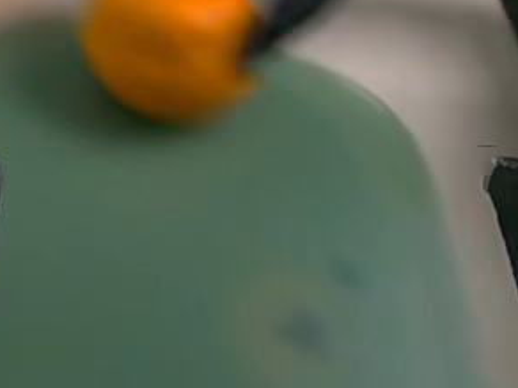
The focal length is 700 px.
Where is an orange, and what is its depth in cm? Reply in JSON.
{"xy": [169, 20], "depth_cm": 25.0}
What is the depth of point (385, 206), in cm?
27.0
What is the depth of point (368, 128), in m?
0.306
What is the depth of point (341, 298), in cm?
23.3
